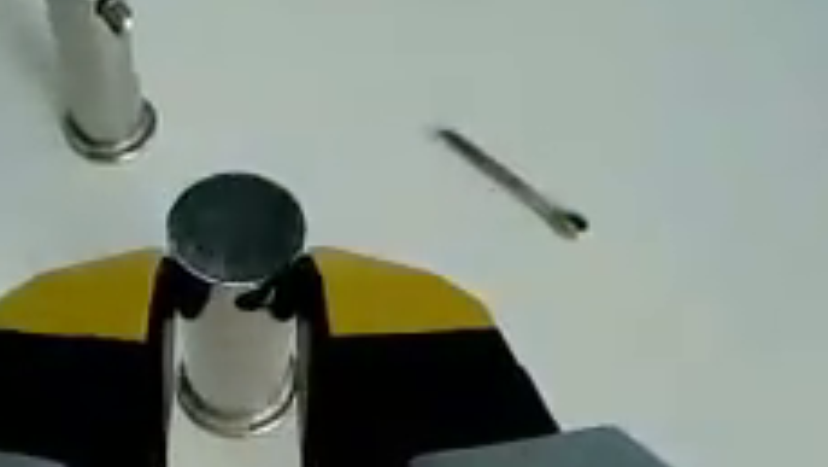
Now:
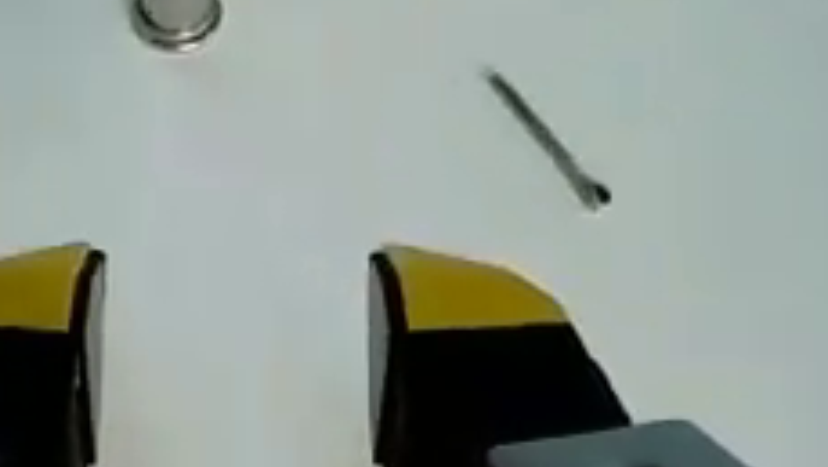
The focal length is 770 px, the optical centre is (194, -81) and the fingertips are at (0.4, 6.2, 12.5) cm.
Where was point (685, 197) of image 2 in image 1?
[655, 207]
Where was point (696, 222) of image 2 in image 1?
[671, 229]
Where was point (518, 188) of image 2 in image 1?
[487, 231]
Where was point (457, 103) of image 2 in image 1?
[411, 164]
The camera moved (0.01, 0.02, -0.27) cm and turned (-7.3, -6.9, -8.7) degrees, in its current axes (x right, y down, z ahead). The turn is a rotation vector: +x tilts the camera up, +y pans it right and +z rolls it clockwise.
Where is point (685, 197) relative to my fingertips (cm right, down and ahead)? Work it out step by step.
Same point in image 1: (655, 207)
Lens distortion: too large to triangulate
Depth ≈ 18.2 cm
Right of the camera ≈ 14.4 cm
Down from the camera ≈ 8.2 cm
From the fingertips = (right, down, depth) - fingertips = (14.4, 8.2, 18.2) - (0.4, 6.2, 12.5) = (14.0, 2.0, 5.7) cm
Is that point where the fingertips would close? no
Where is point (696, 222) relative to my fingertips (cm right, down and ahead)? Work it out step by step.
Same point in image 1: (671, 229)
Lens distortion: too large to triangulate
Depth ≈ 17.6 cm
Right of the camera ≈ 14.5 cm
Down from the camera ≈ 8.8 cm
From the fingertips = (right, down, depth) - fingertips = (14.5, 8.8, 17.6) - (0.4, 6.2, 12.5) = (14.1, 2.6, 5.1) cm
Is that point where the fingertips would close? no
